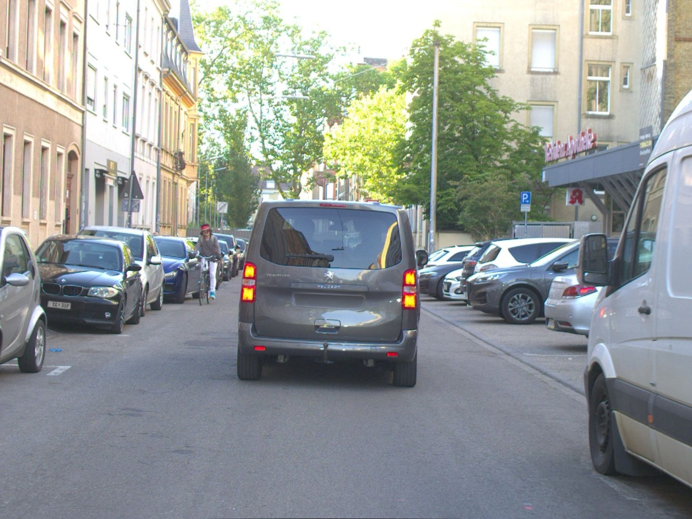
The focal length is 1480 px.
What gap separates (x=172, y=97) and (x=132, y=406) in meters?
52.2

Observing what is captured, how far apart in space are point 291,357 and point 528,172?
4756 cm

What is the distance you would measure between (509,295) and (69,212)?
14.8 metres

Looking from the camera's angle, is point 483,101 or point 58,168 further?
point 483,101

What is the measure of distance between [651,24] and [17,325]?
57.1m

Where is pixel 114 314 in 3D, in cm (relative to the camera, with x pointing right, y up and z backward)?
(-338, -80, -2161)

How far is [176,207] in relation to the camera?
6755 cm

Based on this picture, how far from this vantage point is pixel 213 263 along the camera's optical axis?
3269 centimetres

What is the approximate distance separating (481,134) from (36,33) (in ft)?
97.6

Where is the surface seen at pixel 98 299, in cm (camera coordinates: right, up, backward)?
(-360, -57, -2153)

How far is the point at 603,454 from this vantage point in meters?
10.1

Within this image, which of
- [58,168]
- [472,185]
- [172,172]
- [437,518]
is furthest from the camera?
[172,172]

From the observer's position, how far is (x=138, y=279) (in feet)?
73.5

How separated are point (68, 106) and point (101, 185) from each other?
6.81m

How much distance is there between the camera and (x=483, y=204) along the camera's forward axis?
166 ft

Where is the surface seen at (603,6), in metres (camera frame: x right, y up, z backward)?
(11.73, 11.43, -67.54)

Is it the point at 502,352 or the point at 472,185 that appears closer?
the point at 502,352

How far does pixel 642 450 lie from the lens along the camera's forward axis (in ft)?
30.1

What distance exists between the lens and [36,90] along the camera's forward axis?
33.0m

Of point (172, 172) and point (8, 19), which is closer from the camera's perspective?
point (8, 19)

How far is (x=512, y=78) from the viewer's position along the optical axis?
221 ft

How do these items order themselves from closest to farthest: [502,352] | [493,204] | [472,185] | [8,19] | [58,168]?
[502,352] < [8,19] < [58,168] < [493,204] < [472,185]

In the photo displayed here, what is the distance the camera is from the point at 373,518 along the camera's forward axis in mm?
7908
